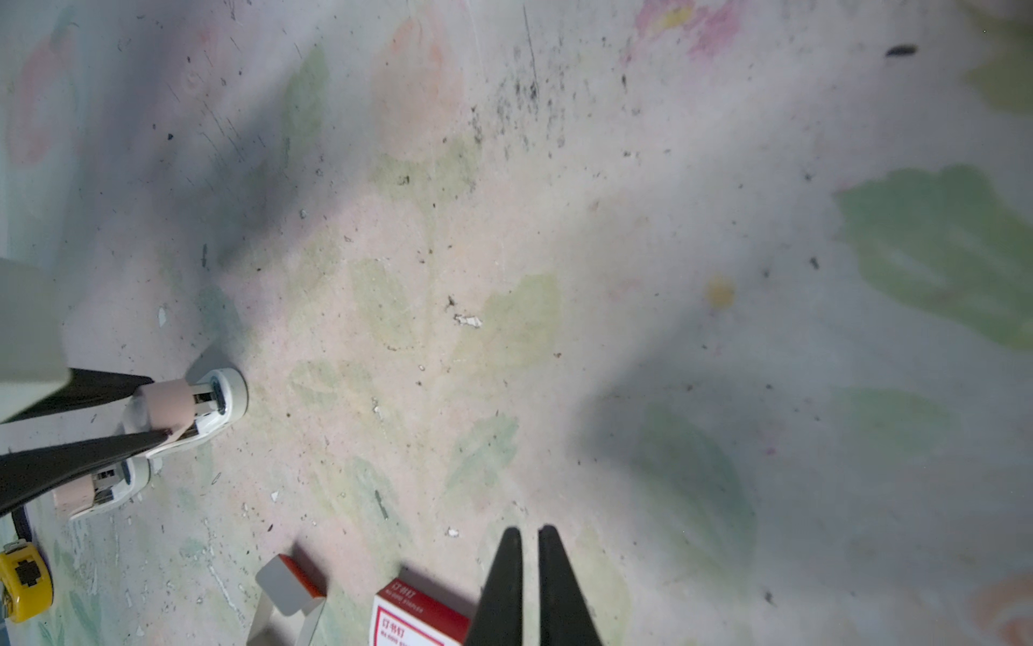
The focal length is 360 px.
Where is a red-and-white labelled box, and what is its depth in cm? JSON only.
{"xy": [414, 620], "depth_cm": 13.8}
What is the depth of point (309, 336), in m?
0.171
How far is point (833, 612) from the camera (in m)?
0.094
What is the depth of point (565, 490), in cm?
12.2
